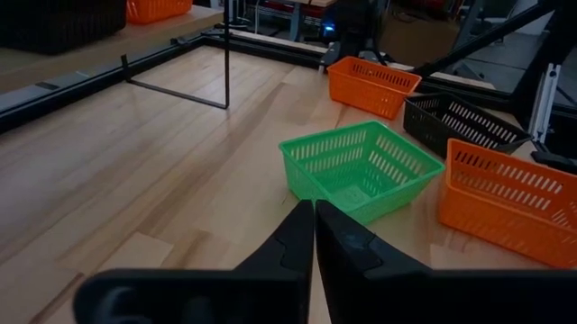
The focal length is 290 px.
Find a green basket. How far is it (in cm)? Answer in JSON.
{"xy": [355, 166], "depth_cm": 39.6}
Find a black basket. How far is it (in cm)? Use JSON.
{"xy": [439, 124], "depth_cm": 43.8}
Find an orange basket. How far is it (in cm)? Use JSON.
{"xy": [508, 197], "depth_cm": 37.5}
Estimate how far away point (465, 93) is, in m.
0.645
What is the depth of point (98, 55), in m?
0.246
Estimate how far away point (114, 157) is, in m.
0.364
